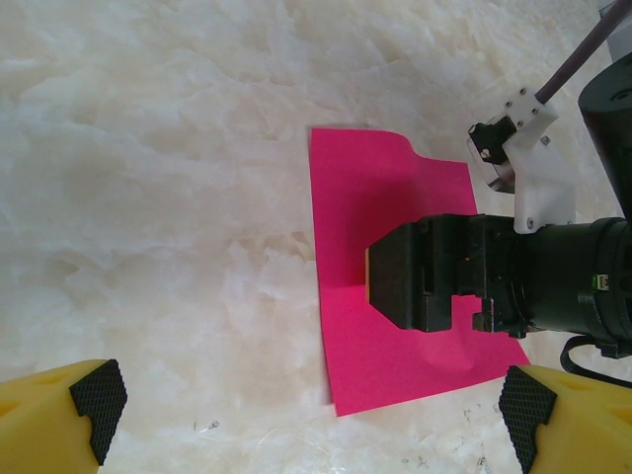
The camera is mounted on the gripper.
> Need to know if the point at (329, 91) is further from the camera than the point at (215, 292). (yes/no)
Yes
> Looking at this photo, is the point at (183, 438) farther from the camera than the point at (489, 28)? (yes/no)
No
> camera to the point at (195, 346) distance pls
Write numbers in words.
Two hundred nine millimetres
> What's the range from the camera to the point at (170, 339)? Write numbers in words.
Two hundred four millimetres
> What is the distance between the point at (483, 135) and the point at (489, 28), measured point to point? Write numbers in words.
Two hundred ninety-nine millimetres
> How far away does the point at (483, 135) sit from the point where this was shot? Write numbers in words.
Two hundred thirty millimetres
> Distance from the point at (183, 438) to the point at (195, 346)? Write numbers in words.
Forty-six millimetres
